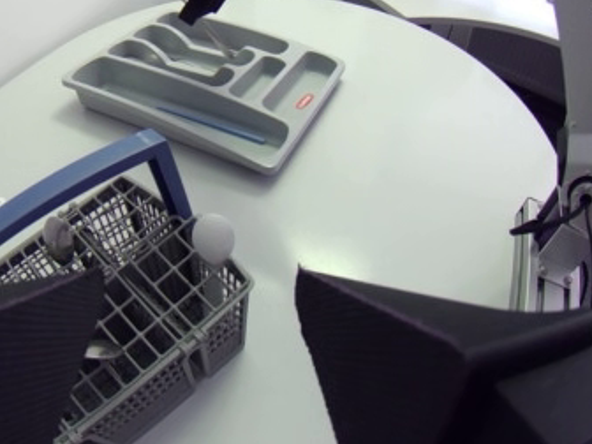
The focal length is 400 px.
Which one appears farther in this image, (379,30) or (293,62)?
(379,30)

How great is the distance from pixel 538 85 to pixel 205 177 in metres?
2.242

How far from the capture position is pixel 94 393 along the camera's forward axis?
204 mm

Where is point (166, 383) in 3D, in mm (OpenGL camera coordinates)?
(-84, -114, -251)

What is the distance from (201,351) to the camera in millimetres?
264

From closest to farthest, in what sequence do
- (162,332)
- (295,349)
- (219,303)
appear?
(162,332) → (219,303) → (295,349)

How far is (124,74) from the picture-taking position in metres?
0.549

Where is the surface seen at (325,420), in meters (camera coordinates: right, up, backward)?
(0.033, -0.172, -0.319)

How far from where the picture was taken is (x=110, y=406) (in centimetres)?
19.6

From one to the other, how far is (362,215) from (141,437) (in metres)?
0.327

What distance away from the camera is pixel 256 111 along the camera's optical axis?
1.649 ft

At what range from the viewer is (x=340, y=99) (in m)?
0.601

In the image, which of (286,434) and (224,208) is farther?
(224,208)

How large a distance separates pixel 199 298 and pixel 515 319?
0.713 feet

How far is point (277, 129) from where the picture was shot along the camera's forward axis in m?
0.508

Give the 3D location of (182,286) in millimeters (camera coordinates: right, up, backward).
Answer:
(-75, -44, -258)

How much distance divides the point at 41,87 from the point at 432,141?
0.661m

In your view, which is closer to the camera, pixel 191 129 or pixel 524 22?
pixel 191 129

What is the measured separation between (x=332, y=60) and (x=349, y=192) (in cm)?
26.0

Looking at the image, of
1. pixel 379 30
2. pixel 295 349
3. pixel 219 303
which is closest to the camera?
pixel 219 303

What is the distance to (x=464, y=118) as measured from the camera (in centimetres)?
60.4

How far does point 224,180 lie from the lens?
47.5 cm

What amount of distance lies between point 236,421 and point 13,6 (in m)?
0.778
